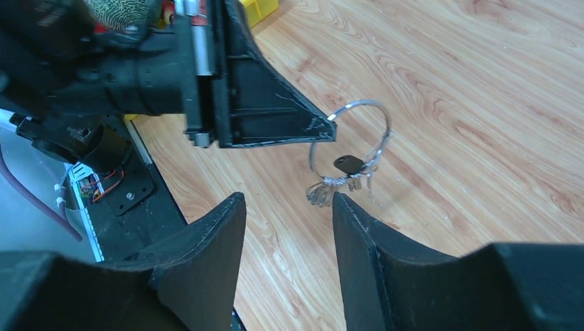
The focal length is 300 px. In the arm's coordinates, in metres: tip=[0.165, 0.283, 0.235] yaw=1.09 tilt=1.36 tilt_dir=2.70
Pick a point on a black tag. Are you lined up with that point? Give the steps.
Black tag: pixel (347, 163)
Where the gripper would land if it went straight down: (323, 265)
Gap right in the image ≈ 0.038 m
Gap up in the image ≈ 0.079 m
Image right, in the arm's axes = (cos(yaw), sin(yaw)) = (cos(1.09), sin(1.09)) = (0.462, 0.887)
Image up, in the arm's axes = (-sin(yaw), cos(yaw)) = (-0.887, 0.462)
Move = gap right × image right + gap up × image up = 0.038 × (0.462, 0.887) + 0.079 × (-0.887, 0.462) = (-0.053, 0.070) m
Target = tip + move = (0.165, 0.283) + (-0.053, 0.070) = (0.112, 0.353) m
Distance to move = √((-0.053)² + 0.070²) = 0.088 m
Lined up (within 0.02 m)? 0.088 ≥ 0.02, so no
